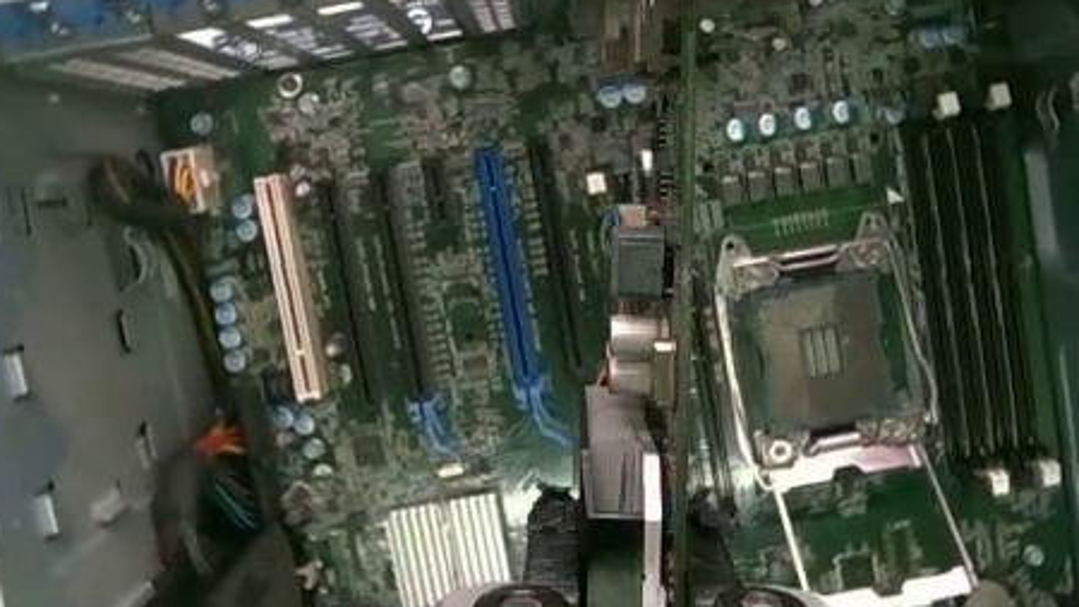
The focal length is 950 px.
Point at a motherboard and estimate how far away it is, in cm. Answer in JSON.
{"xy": [413, 212], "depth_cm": 36.6}
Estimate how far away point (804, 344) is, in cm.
37.1
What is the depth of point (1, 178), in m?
0.255
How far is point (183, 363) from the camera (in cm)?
34.8
